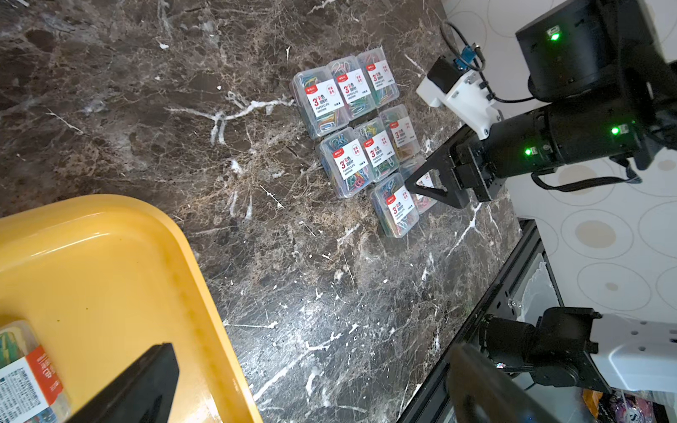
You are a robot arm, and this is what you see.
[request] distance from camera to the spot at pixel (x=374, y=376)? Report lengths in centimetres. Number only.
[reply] 35.6
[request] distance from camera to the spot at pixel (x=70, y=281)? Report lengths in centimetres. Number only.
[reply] 18.5
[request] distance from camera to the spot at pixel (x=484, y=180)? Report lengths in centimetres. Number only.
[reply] 30.8
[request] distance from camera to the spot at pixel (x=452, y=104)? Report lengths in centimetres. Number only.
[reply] 31.0
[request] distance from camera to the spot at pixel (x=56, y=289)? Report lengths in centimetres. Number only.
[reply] 18.0
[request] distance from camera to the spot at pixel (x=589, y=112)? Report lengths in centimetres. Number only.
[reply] 24.8
